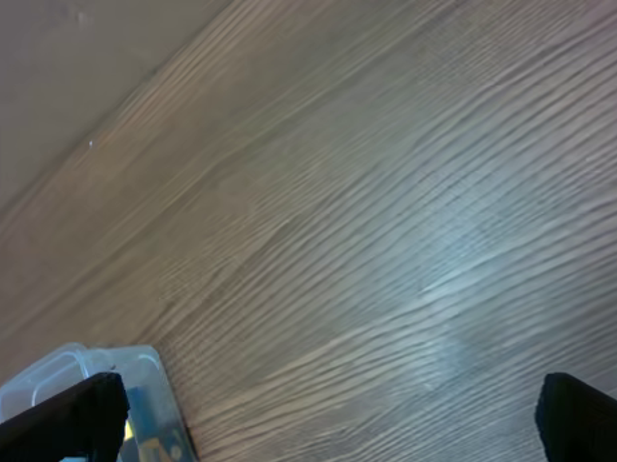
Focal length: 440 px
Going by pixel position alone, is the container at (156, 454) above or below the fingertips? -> below
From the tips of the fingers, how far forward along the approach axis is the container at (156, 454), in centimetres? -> 21
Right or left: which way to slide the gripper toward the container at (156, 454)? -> left
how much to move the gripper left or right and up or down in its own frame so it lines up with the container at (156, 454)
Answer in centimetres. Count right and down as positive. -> [-16, 28]
